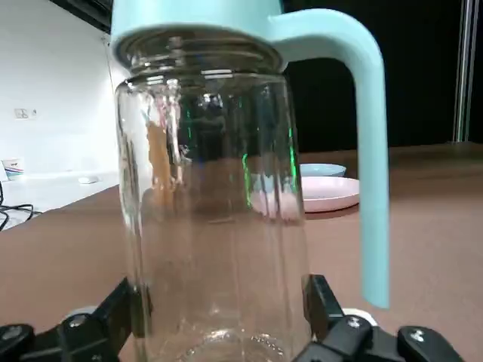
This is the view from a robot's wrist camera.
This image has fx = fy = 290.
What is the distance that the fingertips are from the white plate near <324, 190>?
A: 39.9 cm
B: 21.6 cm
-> A: 39.9 cm
